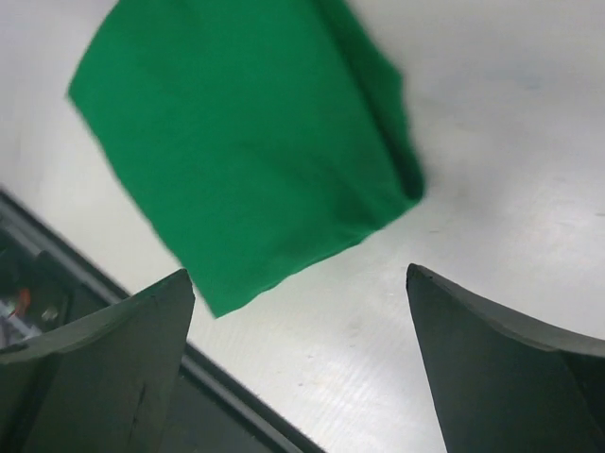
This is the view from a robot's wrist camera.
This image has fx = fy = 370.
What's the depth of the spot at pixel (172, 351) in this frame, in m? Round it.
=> Roughly 0.12 meters from the viewpoint.
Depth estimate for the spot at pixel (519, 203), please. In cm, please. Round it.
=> The depth is 21 centimeters.
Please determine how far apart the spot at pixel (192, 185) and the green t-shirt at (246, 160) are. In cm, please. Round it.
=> Around 5 centimeters, point to point.
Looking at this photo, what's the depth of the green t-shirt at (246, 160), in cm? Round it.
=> Its depth is about 28 centimeters.
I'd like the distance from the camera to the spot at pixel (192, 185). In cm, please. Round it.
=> The depth is 30 centimeters.
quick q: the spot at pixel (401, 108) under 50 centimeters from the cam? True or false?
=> True.
